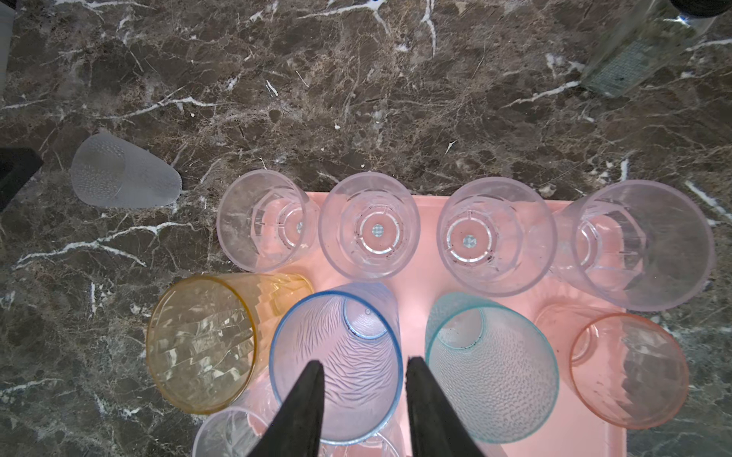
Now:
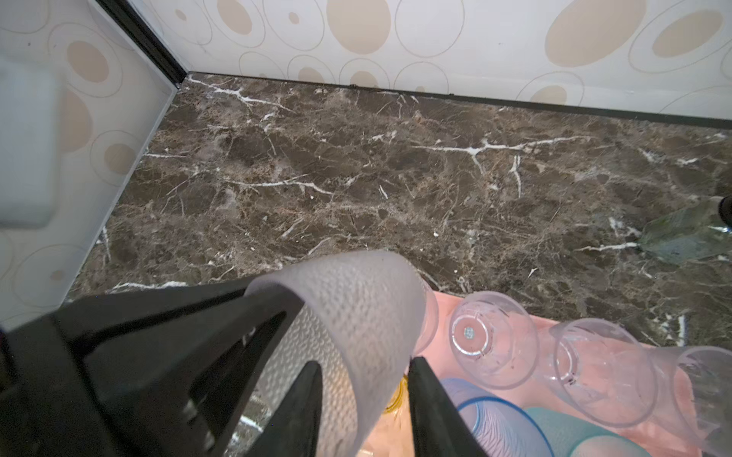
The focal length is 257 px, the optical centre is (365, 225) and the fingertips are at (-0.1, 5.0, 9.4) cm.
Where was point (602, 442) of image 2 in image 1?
[470, 314]
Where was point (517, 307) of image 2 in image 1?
[400, 187]
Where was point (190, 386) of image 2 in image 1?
out of view
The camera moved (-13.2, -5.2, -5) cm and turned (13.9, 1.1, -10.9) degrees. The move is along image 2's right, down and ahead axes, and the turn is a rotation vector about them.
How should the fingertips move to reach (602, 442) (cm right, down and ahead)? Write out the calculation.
In image 1: (470, 314)
Lens distortion: small
Corrected for the turn = (470, 314) rotated by (-13.9, -1.1, 10.9) degrees = (451, 412)
Disparity in x = 451 - 602 = -151 px
Pixels from centre = 451 - 365 = 86 px
Depth = (focal length * move right - pixels from centre * move ahead) / disparity = (257 * (-13.2) - 86 * (-5)) / (-151) = (-3392.4 - (-430)) / (-151) = -2962.4 / (-151) = 19.6 cm
Right of the camera: about 18.1 cm
Down from the camera: about 15.5 cm
From the fingertips = (right, down, depth) - fingertips = (18.1, 15.5, 19.6) - (-0.1, 5.0, 9.4) = (18.2, 10.5, 10.2) cm
Between the fingers? no
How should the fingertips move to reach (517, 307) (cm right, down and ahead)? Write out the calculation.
In image 1: (400, 187)
Lens distortion: small
Corrected for the turn = (400, 187) rotated by (-13.9, -1.1, 10.9) degrees = (395, 256)
Disparity in x = 395 - 517 = -122 px
Pixels from centre = 395 - 365 = 30 px
Depth = (focal length * move right - pixels from centre * move ahead) / disparity = (257 * (-13.2) - 30 * (-5)) / (-122) = (-3392.4 - (-150)) / (-122) = -3242.4 / (-122) = 26.6 cm
Right of the camera: about 15.7 cm
Down from the camera: about 7.9 cm
From the fingertips = (right, down, depth) - fingertips = (15.7, 7.9, 26.6) - (-0.1, 5.0, 9.4) = (15.8, 2.9, 17.2) cm
Between the fingers? no
